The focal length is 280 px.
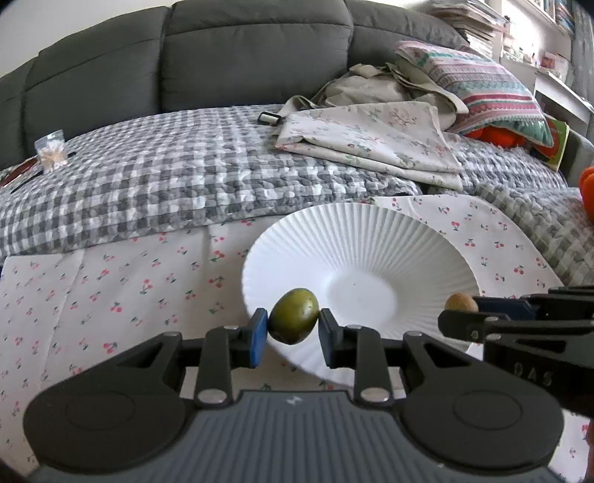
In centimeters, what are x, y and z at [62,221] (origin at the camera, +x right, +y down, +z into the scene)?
(-33.3, -4.0, 29.3)

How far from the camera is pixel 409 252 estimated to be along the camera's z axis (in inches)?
10.72

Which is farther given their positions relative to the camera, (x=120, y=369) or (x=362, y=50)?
(x=362, y=50)

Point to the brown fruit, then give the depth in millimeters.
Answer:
[460,303], 152 millimeters

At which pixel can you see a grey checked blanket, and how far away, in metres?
[167,178], 0.335 metres

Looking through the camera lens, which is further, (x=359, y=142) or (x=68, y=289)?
(x=359, y=142)

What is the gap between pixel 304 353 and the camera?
0.177m

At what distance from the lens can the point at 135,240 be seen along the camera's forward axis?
1.028 ft

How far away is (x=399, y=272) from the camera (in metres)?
0.266

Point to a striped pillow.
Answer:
(494,89)

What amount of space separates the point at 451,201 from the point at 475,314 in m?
0.281

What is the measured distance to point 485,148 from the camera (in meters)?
0.470

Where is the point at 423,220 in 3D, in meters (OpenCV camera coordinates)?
(0.172, -0.038, 0.335)

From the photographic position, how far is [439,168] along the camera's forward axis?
0.380 meters

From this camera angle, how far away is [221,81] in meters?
0.656

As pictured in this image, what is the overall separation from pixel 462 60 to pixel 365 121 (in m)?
0.360

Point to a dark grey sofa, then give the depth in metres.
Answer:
[241, 56], 0.635 metres

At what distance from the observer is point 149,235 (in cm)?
31.9

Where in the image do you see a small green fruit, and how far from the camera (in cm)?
[293, 321], 13.7 cm

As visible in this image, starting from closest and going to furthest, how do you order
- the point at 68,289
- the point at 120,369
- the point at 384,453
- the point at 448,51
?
the point at 384,453, the point at 120,369, the point at 68,289, the point at 448,51

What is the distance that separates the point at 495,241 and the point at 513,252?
1.18 inches

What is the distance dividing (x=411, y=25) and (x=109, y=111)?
1.048m

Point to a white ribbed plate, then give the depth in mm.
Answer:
[371,238], 289 mm
